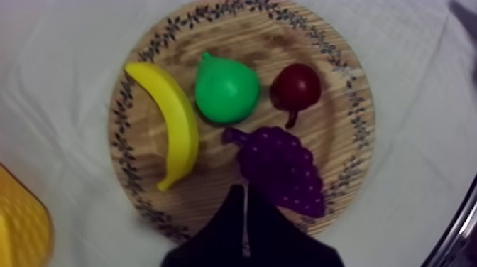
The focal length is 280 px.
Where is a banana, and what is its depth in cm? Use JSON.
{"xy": [151, 76], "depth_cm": 28.9}
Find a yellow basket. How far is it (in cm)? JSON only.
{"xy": [25, 222], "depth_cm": 27.4}
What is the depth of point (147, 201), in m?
0.32
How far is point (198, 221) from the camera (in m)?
0.32
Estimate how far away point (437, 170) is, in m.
0.30
